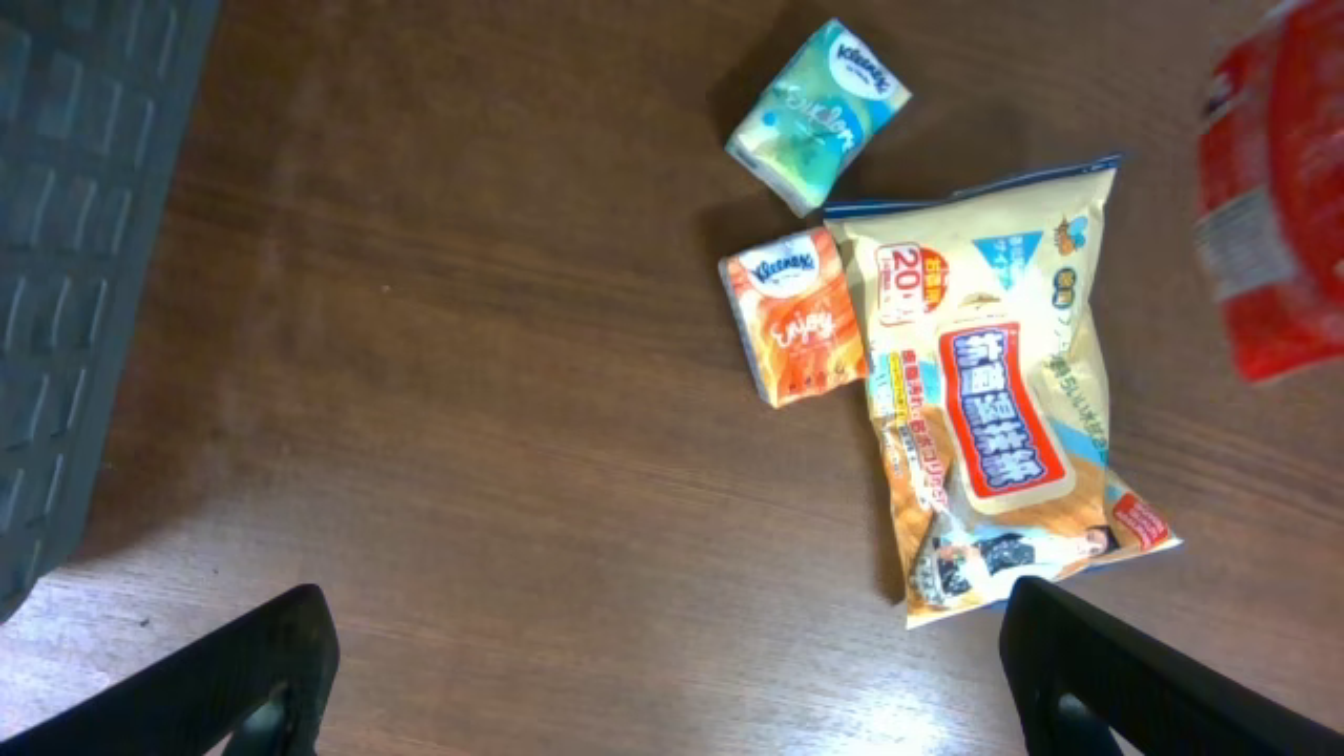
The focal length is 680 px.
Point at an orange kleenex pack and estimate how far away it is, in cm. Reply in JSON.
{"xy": [786, 286], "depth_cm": 31.9}
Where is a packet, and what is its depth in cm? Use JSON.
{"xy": [832, 97], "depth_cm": 31.4}
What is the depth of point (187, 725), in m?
0.067
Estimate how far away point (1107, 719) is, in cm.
7.4
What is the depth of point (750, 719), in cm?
36.2
